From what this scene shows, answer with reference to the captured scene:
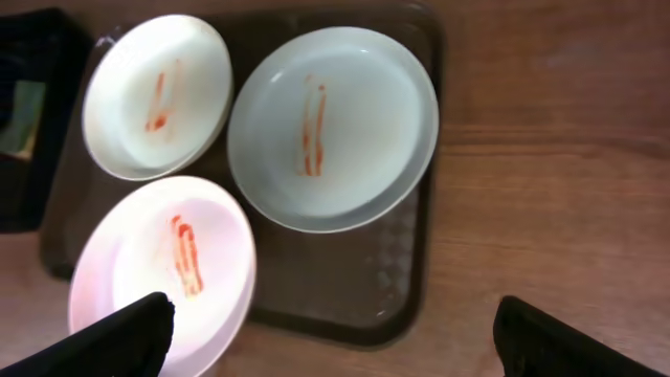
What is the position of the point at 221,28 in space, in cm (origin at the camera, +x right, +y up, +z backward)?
(-12.5, 18.0, -38.3)

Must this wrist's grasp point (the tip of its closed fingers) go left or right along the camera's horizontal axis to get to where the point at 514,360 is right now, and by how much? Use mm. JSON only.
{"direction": "right", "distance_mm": 47}

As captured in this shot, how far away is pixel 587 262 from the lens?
0.240 metres

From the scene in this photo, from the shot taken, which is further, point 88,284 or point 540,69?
point 88,284

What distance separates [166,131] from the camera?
0.366 meters

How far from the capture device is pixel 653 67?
0.846 ft

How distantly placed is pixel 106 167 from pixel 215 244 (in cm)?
15.8

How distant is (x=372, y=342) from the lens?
0.870 ft

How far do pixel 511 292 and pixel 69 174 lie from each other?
1.546 feet

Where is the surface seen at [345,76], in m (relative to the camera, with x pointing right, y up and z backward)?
(0.013, 0.104, -0.320)

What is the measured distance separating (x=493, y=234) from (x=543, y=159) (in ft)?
0.232

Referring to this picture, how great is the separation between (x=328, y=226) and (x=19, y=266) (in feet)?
1.218

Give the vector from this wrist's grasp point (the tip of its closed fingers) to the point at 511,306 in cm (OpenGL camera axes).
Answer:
(4.7, 0.4, 0.7)

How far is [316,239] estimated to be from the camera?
29.7 cm

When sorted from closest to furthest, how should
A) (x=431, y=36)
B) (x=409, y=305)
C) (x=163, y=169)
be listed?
(x=409, y=305)
(x=431, y=36)
(x=163, y=169)

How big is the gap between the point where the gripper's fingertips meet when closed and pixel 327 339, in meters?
0.201

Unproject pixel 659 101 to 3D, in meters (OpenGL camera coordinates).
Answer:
(0.244, 0.064, -0.252)

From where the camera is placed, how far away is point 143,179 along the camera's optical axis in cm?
33.9

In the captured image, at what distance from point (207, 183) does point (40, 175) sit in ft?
0.720

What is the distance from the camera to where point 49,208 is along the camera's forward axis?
15.07 inches

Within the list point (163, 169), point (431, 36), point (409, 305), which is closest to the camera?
point (409, 305)

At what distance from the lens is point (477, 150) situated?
10.95 inches

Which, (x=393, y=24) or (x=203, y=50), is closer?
(x=393, y=24)

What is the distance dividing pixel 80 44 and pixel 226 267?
0.344 meters

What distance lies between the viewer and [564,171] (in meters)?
0.257

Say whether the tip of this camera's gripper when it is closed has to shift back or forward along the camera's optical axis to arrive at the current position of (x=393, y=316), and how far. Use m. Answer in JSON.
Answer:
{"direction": "forward", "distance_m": 0.171}

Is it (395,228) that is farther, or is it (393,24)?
(393,24)
